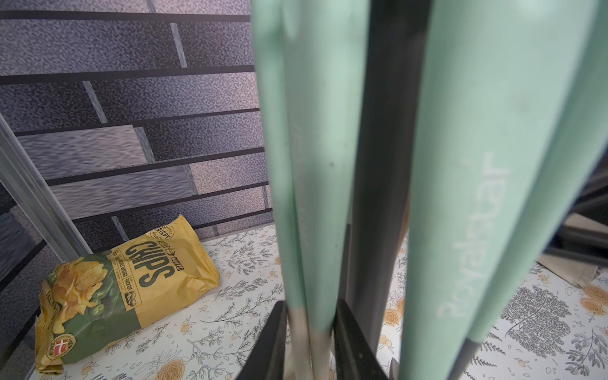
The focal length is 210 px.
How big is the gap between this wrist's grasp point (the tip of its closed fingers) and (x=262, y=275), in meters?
0.41

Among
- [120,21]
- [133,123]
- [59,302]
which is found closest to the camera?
[59,302]

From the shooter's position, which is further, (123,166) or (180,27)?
(123,166)

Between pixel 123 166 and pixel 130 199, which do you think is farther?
pixel 130 199

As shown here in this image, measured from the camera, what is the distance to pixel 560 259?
0.46 meters

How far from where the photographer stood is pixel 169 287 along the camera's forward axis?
38.5cm

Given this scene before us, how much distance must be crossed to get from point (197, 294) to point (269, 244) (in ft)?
0.60

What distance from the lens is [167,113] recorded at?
45.6 cm

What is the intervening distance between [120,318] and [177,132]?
0.34 meters

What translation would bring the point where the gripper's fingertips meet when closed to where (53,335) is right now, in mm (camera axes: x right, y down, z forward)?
(-357, 142, 204)

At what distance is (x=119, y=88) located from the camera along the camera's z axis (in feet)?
1.35

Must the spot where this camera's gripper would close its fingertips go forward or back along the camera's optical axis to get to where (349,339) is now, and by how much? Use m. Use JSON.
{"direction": "back", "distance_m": 0.024}

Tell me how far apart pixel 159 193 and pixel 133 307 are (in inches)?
9.87

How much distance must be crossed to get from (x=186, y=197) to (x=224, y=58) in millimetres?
322

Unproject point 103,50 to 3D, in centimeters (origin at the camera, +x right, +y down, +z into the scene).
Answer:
(-36.7, -23.3, 38.3)

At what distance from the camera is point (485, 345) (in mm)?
336

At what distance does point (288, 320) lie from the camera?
0.297 ft

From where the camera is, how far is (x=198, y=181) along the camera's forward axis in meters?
0.54

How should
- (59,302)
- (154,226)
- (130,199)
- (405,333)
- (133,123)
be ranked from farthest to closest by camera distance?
1. (154,226)
2. (130,199)
3. (133,123)
4. (59,302)
5. (405,333)

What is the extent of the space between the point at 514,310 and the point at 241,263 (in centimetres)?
53.7

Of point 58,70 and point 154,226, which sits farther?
point 154,226

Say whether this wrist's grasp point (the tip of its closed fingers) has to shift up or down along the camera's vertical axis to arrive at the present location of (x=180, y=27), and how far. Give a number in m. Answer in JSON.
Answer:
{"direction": "up", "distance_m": 0.337}

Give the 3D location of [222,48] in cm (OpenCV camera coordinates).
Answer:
(-17.6, -27.0, 44.0)

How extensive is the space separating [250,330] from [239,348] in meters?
0.03

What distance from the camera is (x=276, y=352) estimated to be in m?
0.07

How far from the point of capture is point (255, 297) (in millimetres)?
422

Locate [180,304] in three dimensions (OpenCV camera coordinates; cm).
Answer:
(-23.7, 20.3, 39.8)
